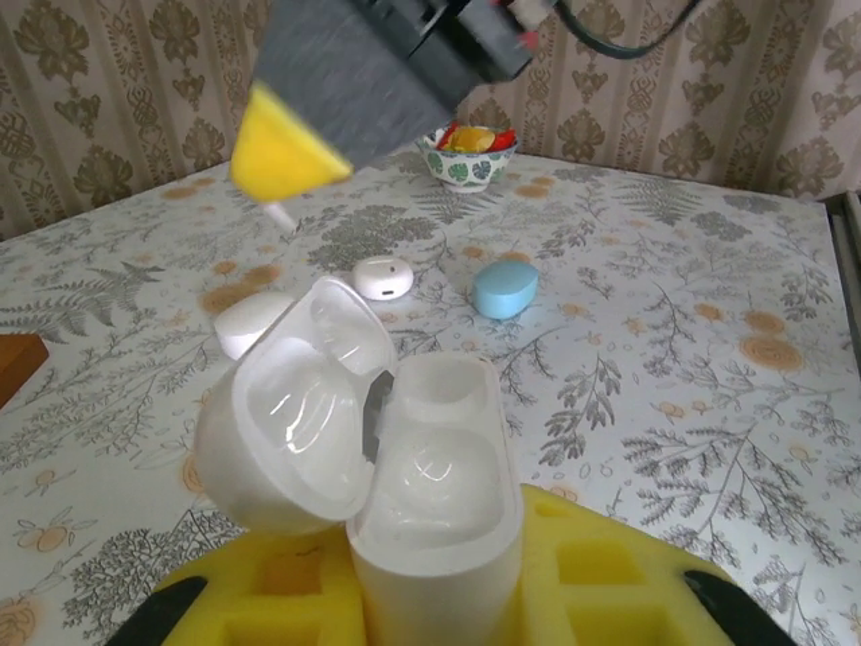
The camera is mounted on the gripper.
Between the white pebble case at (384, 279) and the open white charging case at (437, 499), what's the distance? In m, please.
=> 0.351 metres
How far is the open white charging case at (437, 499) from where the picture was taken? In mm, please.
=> 60 millimetres
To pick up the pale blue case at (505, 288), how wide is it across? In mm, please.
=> 48 millimetres
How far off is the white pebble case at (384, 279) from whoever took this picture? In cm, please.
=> 40.4 centimetres
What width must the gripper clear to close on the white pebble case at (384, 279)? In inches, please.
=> 1.9 inches
